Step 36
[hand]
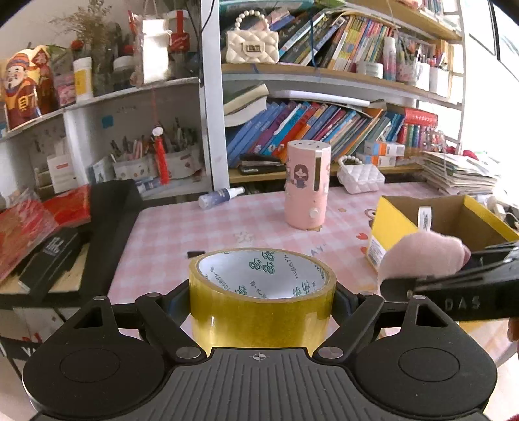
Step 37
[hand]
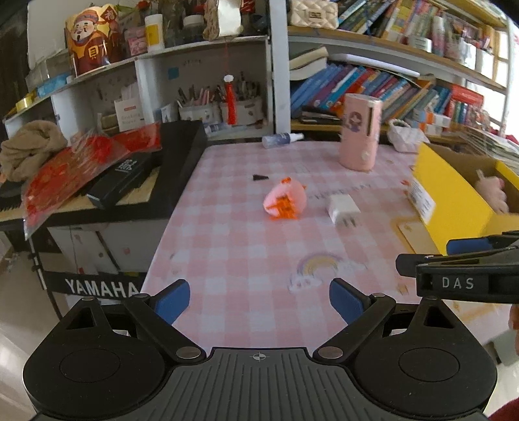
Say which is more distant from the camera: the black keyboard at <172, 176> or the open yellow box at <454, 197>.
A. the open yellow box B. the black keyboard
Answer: B.
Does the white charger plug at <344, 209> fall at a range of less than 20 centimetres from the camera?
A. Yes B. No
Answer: B.
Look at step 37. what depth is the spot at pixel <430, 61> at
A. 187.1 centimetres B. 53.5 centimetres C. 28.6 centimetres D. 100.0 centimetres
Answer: B.
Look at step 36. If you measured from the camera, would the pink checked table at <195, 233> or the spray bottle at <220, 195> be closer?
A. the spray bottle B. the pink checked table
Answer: B.
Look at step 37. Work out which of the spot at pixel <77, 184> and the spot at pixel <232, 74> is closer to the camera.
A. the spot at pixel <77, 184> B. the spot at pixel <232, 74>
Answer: A.
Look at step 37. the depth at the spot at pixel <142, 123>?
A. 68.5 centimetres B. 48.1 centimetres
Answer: A.
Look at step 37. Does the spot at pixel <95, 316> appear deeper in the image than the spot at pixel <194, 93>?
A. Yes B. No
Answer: B.
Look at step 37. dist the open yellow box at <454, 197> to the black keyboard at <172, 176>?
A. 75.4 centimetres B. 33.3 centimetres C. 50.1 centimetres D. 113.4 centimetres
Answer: C.
